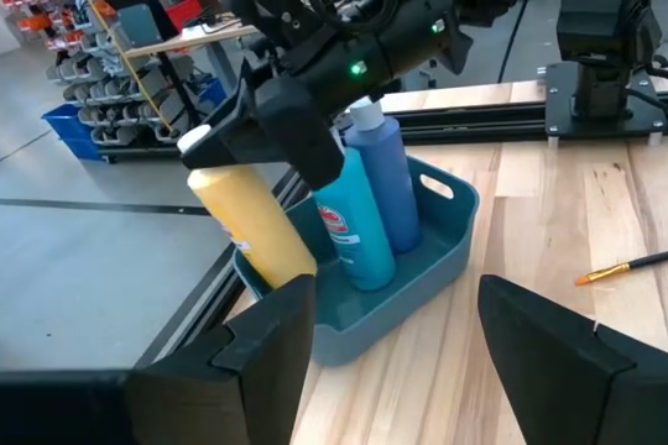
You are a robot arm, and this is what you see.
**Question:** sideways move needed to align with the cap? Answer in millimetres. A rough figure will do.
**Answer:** 134 millimeters to the left

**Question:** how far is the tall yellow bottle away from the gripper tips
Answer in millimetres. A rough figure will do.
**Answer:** ~234 millimeters

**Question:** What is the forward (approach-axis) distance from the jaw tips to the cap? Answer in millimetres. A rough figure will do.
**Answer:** ~195 millimeters

